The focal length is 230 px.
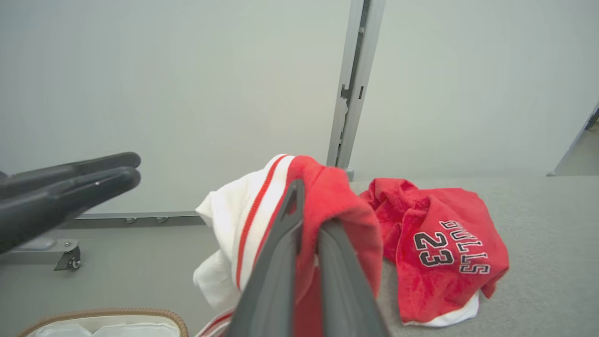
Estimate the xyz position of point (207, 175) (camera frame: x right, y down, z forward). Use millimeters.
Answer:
(-277, 24, 686)

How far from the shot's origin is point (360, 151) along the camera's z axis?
729 mm

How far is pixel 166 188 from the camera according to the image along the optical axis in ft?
2.242

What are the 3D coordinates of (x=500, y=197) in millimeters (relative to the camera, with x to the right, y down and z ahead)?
(379, 56, 420)

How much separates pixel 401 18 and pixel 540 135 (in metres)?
0.708

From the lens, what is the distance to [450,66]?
0.632m

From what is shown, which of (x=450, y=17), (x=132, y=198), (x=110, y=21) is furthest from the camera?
(x=132, y=198)

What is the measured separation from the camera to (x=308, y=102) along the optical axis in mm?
631

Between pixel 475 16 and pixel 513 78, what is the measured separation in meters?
0.249

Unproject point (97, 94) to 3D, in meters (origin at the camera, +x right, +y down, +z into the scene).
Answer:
(-0.488, -0.176, 0.534)

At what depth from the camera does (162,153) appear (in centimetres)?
63.1

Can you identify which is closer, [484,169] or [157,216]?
[157,216]

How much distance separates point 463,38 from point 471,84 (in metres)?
0.141

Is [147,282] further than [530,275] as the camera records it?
Yes

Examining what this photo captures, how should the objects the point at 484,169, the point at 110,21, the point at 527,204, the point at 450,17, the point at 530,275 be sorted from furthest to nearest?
the point at 484,169 > the point at 450,17 > the point at 110,21 > the point at 527,204 > the point at 530,275

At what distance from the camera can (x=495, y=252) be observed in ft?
0.684

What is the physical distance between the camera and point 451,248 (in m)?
0.218

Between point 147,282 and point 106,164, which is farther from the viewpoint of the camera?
point 147,282

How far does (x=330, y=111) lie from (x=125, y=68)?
0.516 meters

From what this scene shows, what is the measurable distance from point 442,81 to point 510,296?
0.592 m

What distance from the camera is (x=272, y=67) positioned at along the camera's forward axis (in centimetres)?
57.3

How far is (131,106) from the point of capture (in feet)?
1.835

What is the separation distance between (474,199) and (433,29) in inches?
19.82
